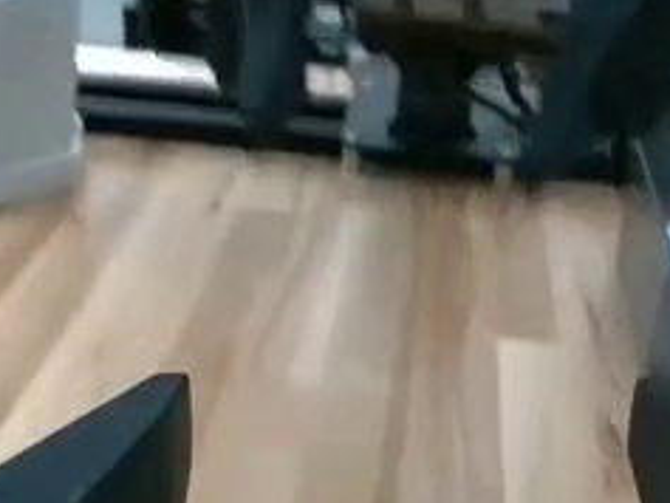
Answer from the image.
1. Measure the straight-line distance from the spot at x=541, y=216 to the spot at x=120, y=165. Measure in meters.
0.298m
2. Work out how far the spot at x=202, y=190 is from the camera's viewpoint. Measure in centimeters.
62.8cm
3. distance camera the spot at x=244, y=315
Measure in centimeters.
50.1cm
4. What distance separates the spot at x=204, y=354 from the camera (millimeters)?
469mm
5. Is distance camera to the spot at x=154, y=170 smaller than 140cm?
Yep
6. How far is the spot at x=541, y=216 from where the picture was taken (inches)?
24.4in
